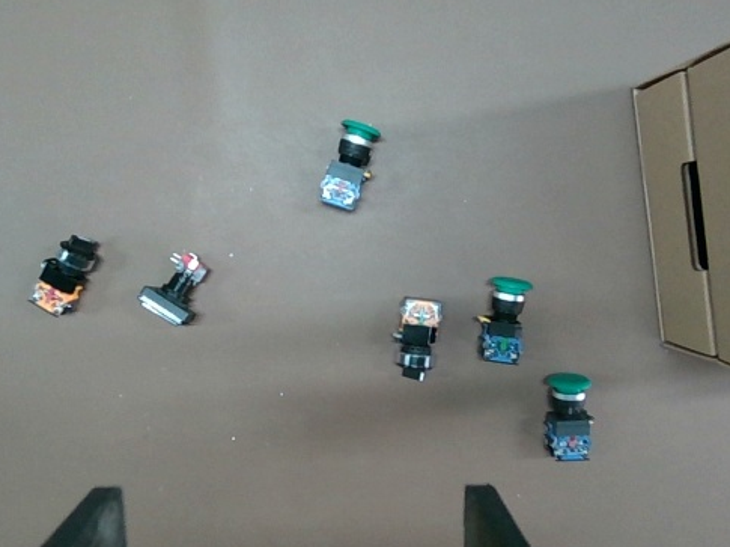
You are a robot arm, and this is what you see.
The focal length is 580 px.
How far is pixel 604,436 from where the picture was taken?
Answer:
Somewhere near 578 millimeters.
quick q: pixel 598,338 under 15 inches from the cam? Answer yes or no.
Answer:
No.
